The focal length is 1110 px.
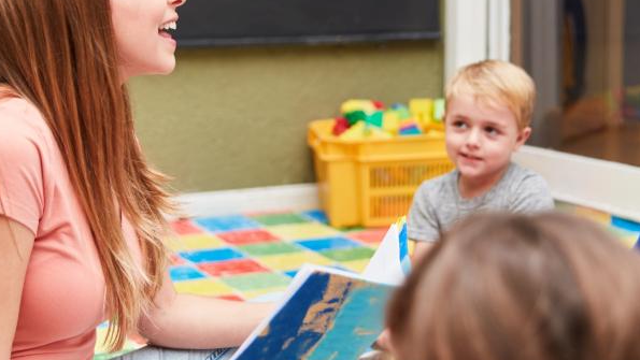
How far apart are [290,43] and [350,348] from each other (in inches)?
104

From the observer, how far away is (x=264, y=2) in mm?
3673

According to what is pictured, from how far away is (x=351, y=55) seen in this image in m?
3.86

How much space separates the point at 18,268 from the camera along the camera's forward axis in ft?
4.07

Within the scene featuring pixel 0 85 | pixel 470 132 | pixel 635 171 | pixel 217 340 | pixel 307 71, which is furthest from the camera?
pixel 307 71

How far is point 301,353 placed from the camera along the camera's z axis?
1143mm

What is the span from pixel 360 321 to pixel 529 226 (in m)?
0.44

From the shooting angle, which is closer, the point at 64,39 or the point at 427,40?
the point at 64,39

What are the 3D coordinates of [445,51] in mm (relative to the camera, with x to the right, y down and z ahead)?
(451, -462, 3961)

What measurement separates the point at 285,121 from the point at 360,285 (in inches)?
111

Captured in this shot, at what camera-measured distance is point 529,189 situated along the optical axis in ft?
8.09

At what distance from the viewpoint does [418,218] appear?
101 inches

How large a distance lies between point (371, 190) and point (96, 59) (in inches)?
86.3

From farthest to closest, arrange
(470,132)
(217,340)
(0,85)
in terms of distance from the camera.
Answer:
(470,132)
(217,340)
(0,85)

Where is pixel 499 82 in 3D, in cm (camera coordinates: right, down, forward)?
(41, -22, 251)

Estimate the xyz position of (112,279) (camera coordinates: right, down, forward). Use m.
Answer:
(-0.26, 0.12, 1.40)

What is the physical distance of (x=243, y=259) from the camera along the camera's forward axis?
3.16 meters

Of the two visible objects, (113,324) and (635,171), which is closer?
(113,324)

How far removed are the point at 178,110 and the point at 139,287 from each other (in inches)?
89.7

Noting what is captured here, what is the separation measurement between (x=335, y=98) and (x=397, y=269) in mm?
2528

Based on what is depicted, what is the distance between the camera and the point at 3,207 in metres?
1.22

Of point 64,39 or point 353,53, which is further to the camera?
point 353,53

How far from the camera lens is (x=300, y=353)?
114 centimetres
